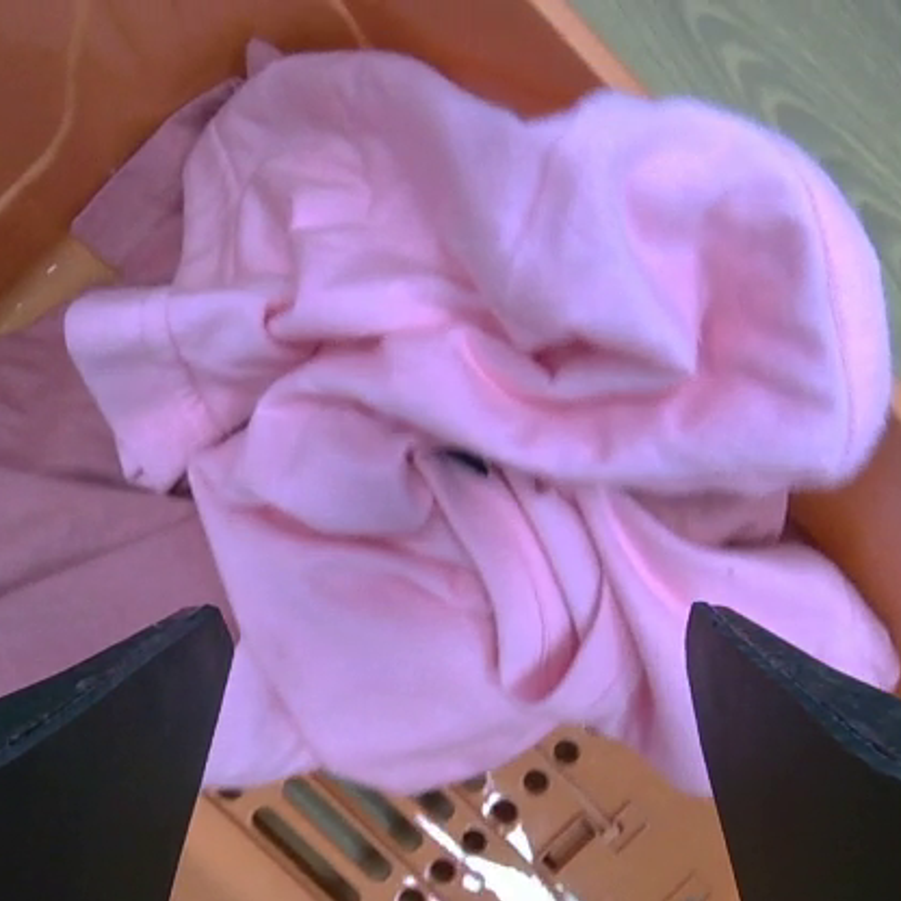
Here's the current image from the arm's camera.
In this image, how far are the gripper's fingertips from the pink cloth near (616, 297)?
0.063 meters

